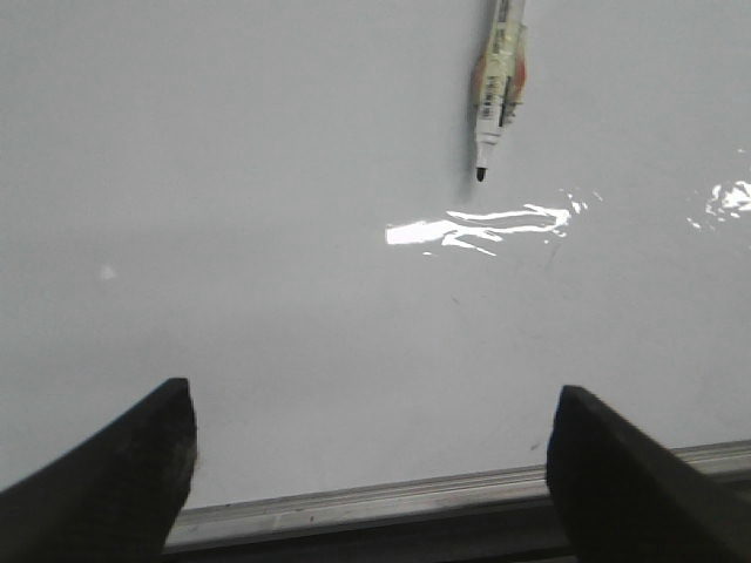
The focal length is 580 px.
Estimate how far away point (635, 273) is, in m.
0.35
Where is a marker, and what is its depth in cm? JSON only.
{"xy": [499, 75], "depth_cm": 31.6}
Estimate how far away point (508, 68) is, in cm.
31.7
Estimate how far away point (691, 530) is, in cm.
6.9
